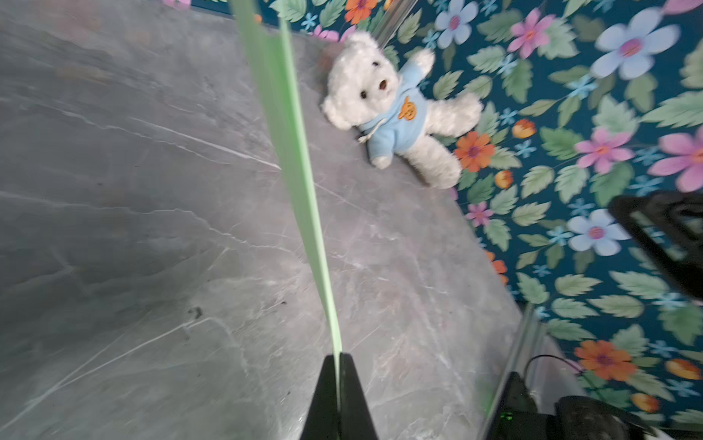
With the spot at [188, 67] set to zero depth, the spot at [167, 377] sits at -136 mm.
